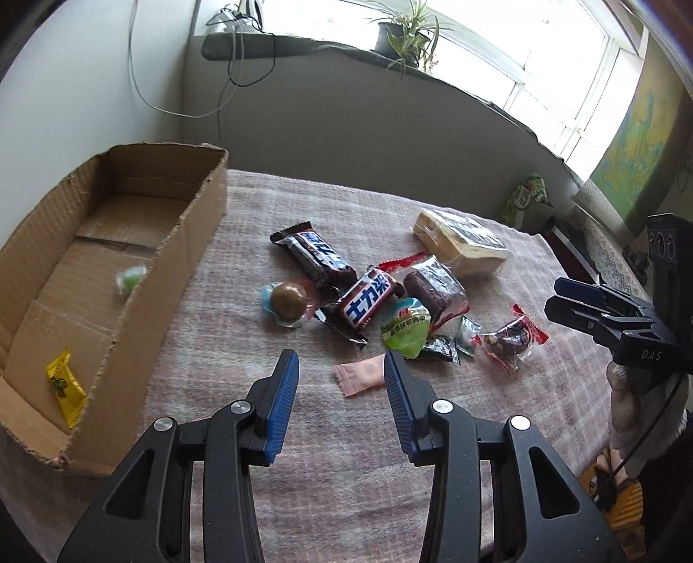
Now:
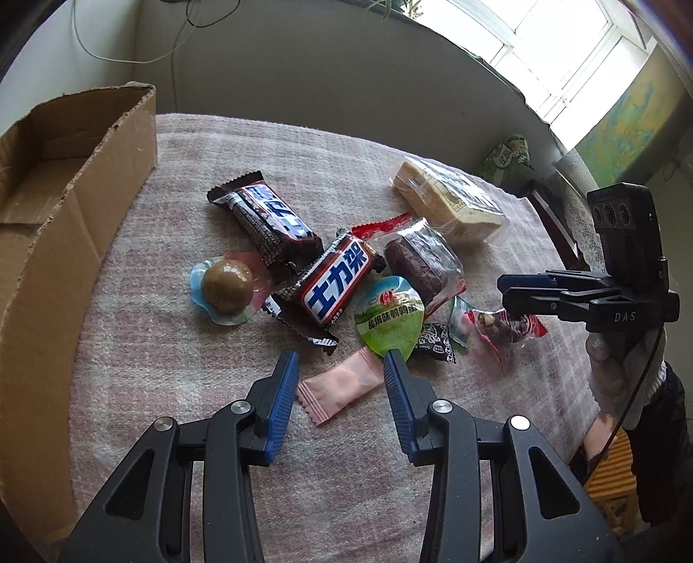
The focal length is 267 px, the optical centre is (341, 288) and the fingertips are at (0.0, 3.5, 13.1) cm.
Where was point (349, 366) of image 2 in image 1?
[374, 360]
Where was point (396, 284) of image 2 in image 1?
[411, 303]
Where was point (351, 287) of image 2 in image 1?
[377, 304]
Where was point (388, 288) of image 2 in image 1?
[405, 306]
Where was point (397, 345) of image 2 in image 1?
[411, 344]
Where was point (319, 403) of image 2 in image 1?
[350, 381]
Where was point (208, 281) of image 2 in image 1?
[275, 296]
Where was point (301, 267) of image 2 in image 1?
[341, 290]
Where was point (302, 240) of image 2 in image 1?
[342, 271]
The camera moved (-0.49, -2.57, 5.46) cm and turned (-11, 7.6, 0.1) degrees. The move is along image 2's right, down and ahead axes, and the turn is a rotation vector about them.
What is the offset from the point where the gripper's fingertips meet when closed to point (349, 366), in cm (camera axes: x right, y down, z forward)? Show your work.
Match in image 1: (374, 360)
Lens distortion: small
With the camera's turn undone = (374, 360) rotated by (11, -7.6, -0.1) degrees = (338, 307)
Shift in y = 307 - 366 = -59 px
Pixels from centre = 307 - 288 = 19 px
Depth = (focal length * move down - pixels from centre * move ahead) / shift = (267 * (-2.57) - 19 * 5.46) / (-59) = (-686.19 - 103.74) / (-59) = -789.93 / (-59) = 13.4 cm
Right of the camera = (x - centre x) * depth / focal length = (349 - 341) * 13.4 / 267 = 0.4 cm
Down from the camera = (y - centre y) * depth / focal length = (366 - 288) * 13.4 / 267 = 3.9 cm
Offset = (right, down, depth) - fingertips = (0.4, 3.9, 13.4) - (0.0, 3.5, 13.1) = (0.4, 0.4, 0.3) cm
Between the fingers? yes
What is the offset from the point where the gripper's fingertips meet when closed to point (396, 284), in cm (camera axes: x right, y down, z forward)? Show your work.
Match in image 1: (411, 303)
Lens distortion: small
With the camera's turn undone = (411, 303) rotated by (11, -7.6, -0.1) degrees = (374, 252)
Shift in y = 252 - 284 = -32 px
Pixels from centre = 252 - 288 = -36 px
Depth = (focal length * move down - pixels from centre * move ahead) / shift = (267 * (-2.57) - (-36) * 5.46) / (-32) = (-686.19 - (-196.56)) / (-32) = -489.63 / (-32) = 15.3 cm
Right of the camera = (x - centre x) * depth / focal length = (396 - 341) * 15.3 / 267 = 3.2 cm
Down from the camera = (y - centre y) * depth / focal length = (284 - 288) * 15.3 / 267 = -0.2 cm
Offset = (right, down, depth) - fingertips = (3.2, -0.2, 15.3) - (0.0, 3.5, 13.1) = (3.2, -3.7, 2.2) cm
Between the fingers? no
